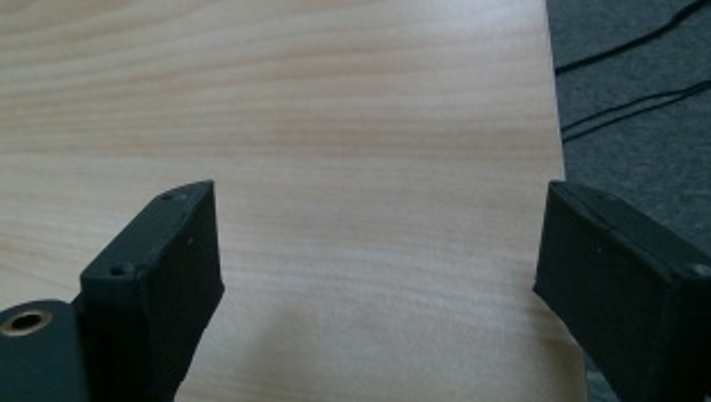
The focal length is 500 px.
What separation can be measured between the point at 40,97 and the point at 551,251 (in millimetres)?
173

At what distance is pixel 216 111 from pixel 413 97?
6.2cm

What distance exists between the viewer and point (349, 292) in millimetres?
119

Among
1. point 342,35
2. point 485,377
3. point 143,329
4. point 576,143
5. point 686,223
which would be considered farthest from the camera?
point 576,143

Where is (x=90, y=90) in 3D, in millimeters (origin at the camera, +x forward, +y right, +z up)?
(169, -93, 38)

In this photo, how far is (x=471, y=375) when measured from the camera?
0.106 meters

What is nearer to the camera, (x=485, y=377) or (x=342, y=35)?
(x=485, y=377)

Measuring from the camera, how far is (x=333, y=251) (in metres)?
0.125

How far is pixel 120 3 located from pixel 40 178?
8.4cm

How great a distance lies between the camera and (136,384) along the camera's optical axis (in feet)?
0.230

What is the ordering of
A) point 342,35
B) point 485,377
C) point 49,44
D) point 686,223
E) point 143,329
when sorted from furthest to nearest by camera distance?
point 686,223 → point 49,44 → point 342,35 → point 485,377 → point 143,329

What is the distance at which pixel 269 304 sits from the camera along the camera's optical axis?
120 millimetres

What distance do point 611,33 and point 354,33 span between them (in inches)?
44.39

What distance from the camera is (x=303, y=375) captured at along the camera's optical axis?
0.110 meters

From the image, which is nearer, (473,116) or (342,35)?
(473,116)

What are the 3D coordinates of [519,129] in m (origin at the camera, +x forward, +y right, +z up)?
(0.137, 0.044, 0.019)

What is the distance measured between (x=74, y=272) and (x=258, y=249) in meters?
0.051

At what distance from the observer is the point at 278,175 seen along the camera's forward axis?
0.458 feet

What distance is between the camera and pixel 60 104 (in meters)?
0.167

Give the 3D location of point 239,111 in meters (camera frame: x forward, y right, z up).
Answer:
(0.154, -0.036, 0.028)

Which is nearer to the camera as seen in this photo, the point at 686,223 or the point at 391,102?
the point at 391,102

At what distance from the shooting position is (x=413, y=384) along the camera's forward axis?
0.107 meters

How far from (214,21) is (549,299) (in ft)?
0.477
